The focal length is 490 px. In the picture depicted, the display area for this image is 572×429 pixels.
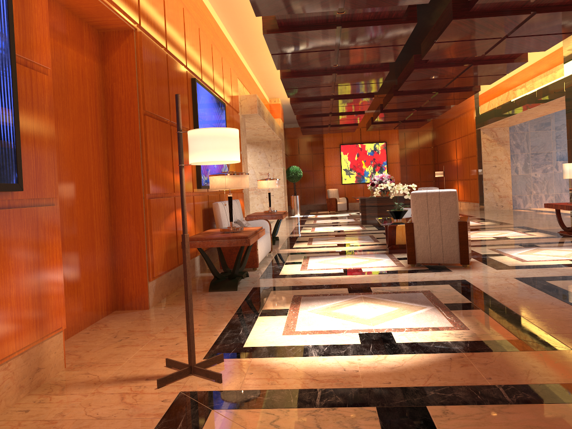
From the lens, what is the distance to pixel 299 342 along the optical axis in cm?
343

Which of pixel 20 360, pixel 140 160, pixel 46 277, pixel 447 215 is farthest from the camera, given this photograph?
pixel 447 215

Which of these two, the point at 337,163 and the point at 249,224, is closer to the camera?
the point at 249,224

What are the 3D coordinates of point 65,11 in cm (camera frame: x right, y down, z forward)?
(-180, -149, 403)

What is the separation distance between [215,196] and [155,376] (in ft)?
15.8

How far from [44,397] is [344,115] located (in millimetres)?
13728

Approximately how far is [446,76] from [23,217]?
31.3 ft

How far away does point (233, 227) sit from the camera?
18.5 feet

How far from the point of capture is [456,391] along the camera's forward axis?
8.21 ft

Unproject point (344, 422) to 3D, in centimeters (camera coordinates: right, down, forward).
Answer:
(26, 103, 224)

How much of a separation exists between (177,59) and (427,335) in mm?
4276

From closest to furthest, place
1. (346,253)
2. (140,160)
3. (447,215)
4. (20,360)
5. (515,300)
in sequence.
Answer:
(20,360) → (515,300) → (140,160) → (447,215) → (346,253)

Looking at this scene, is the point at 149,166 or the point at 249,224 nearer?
the point at 149,166

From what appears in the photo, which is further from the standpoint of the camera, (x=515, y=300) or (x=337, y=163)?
(x=337, y=163)

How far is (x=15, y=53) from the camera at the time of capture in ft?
8.61

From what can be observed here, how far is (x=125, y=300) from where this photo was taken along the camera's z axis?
4.69 meters

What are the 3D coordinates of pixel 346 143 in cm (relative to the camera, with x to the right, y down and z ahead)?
(260, -222, 2142)

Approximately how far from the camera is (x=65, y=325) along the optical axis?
313 centimetres

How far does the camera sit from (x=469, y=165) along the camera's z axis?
17714mm

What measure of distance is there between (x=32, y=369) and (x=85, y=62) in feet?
8.70

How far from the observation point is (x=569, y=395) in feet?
7.85

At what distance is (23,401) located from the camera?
8.74 ft

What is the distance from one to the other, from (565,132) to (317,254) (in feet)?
41.9
